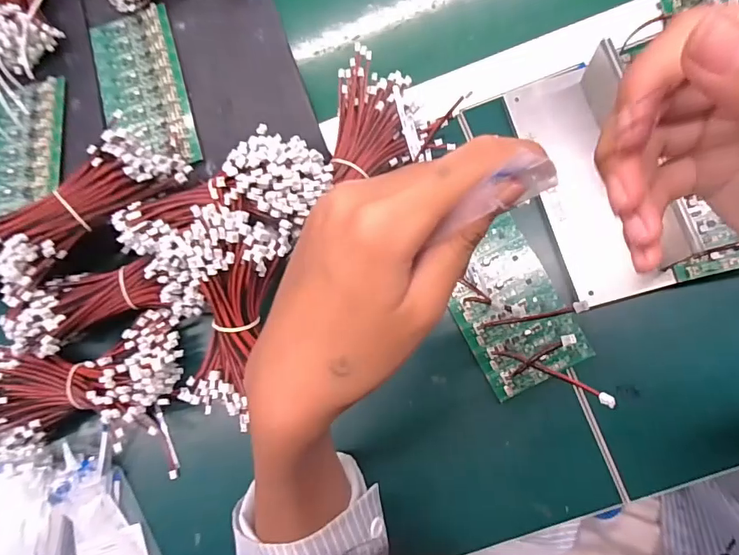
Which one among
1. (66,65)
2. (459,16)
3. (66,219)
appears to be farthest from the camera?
(66,65)

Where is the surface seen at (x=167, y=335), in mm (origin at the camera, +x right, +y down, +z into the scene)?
(-171, 50, 384)

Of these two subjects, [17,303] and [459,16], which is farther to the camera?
[459,16]

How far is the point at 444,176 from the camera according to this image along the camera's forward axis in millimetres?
139

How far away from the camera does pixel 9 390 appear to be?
36.7cm

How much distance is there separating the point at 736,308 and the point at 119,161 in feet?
1.57

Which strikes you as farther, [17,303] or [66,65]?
[66,65]

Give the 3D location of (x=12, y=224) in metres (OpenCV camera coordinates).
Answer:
(-0.271, -0.040, 0.348)

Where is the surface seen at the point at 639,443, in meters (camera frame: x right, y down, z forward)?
(0.205, 0.126, 0.333)

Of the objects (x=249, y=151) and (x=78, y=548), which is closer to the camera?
(x=249, y=151)

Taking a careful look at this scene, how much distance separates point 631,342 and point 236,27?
1.554 feet

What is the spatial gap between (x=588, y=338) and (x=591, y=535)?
189 millimetres

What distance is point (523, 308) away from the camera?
0.36 m

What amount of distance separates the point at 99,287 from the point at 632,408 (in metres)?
0.44

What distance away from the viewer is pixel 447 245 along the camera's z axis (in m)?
0.15

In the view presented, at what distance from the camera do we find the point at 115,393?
0.36 meters

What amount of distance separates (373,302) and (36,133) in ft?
1.50

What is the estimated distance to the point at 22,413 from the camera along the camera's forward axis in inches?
14.46

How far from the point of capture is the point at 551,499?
0.34 meters

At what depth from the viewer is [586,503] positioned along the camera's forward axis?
0.33m

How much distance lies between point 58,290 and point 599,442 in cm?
44.8

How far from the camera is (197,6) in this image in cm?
47.4

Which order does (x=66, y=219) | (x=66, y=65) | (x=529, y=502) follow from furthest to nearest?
(x=66, y=65) → (x=66, y=219) → (x=529, y=502)
